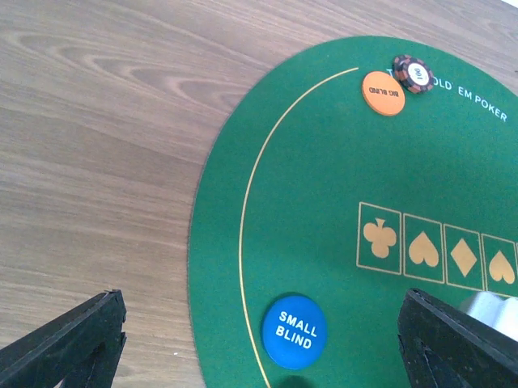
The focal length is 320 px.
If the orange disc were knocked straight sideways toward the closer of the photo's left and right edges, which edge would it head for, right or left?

right

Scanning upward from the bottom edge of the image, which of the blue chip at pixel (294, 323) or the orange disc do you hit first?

the blue chip

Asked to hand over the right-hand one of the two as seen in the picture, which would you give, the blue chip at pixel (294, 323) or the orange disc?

the orange disc

